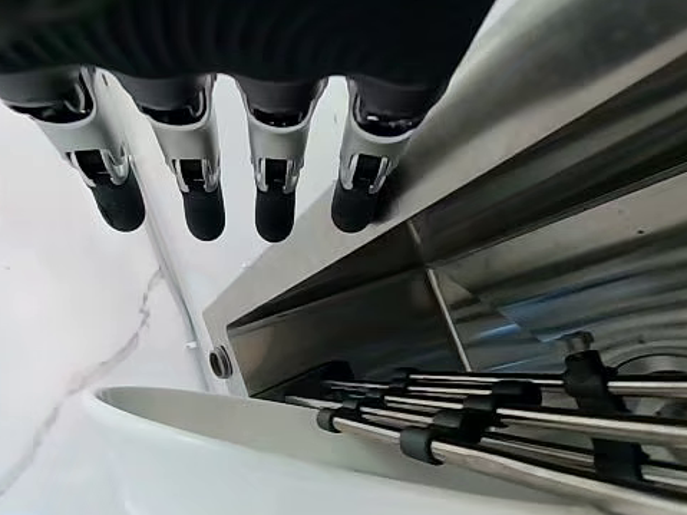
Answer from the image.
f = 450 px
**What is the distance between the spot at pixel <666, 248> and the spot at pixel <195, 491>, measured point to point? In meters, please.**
0.243 meters

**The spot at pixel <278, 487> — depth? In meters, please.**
0.085 meters

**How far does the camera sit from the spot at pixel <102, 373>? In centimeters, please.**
43.3 centimeters

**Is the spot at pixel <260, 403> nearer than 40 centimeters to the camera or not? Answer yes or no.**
yes

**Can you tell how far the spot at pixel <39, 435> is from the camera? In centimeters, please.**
40.3 centimeters

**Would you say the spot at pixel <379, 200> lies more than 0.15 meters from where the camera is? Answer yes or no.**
no

